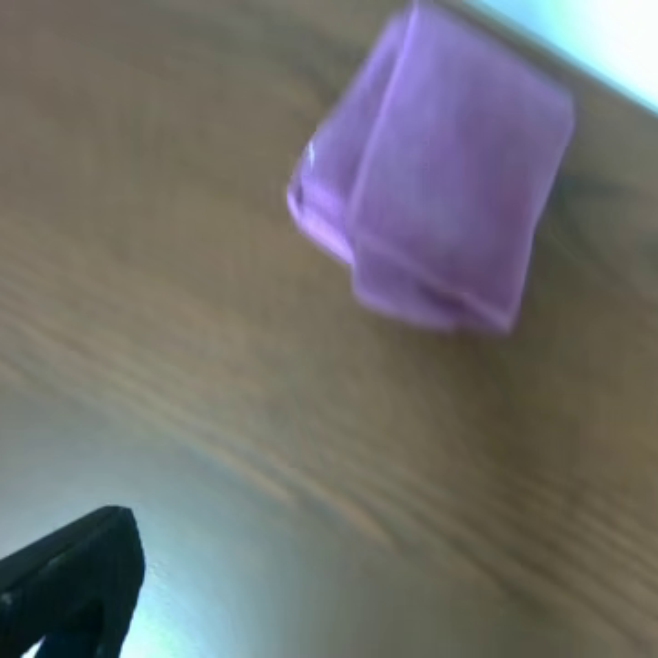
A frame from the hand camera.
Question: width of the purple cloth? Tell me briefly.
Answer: Approximately 128 mm.

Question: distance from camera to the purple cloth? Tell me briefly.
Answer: Around 310 mm.

